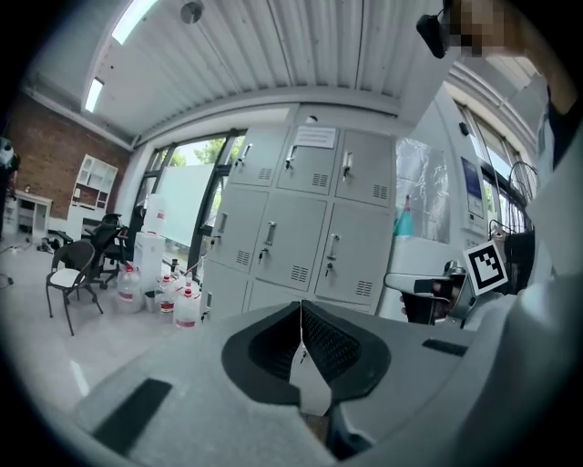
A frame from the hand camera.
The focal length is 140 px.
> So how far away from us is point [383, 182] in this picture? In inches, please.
22.5 inches
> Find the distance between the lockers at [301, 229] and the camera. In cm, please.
61.5 centimetres
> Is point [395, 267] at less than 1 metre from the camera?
Yes
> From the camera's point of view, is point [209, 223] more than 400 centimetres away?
No
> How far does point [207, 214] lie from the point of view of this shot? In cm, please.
160.4 centimetres
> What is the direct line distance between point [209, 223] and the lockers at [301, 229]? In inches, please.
60.1 inches
